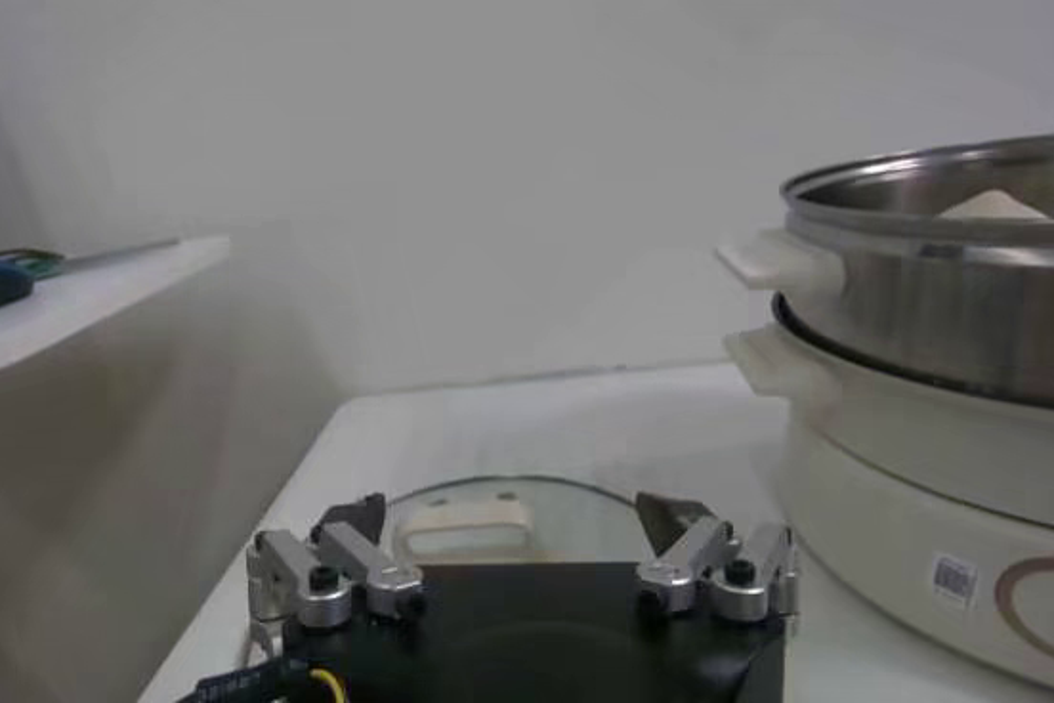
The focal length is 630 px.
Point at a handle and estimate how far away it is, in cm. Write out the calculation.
Location: (776, 262)
Opposite edges: (722, 262), (843, 262)
Span in the image = 843 − 722 = 121 px
True span ≈ 5.8 cm
Distance = focal length × true span / span in the image = 630 × 5.8 / 121 = 30.2 cm
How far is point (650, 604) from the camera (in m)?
0.155
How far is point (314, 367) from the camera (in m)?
0.731
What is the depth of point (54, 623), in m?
0.910
